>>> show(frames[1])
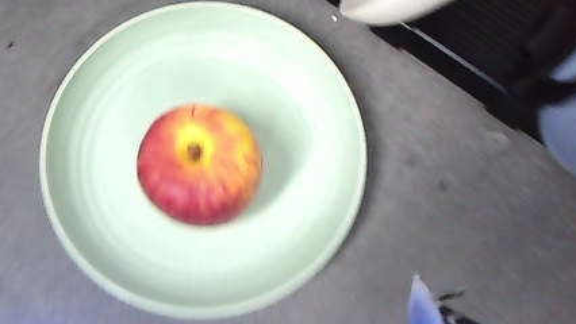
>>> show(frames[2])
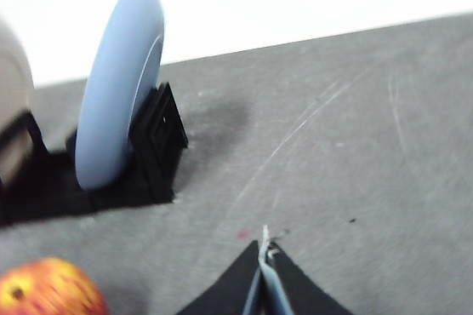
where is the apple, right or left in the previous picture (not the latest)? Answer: left
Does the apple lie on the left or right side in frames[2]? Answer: left
